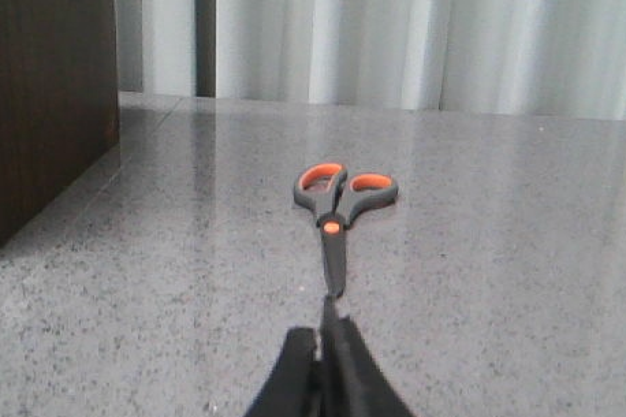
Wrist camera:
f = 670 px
Measured along the approach axis, the fingertips are short of the scissors at column 336, row 200 by 36 cm.
The lateral correction needed for the scissors at column 336, row 200 is to the right.
